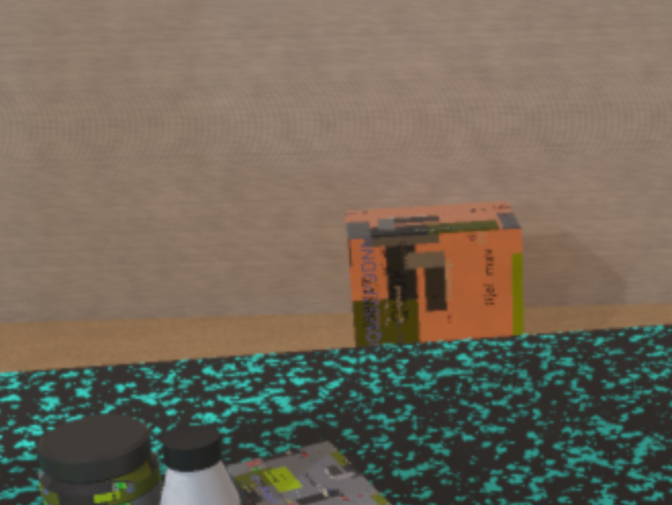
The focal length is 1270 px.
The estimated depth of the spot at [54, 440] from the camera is 70cm.
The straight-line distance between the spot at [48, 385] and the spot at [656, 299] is 203cm.
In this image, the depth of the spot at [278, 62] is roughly 281cm.
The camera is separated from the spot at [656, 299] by 287cm.
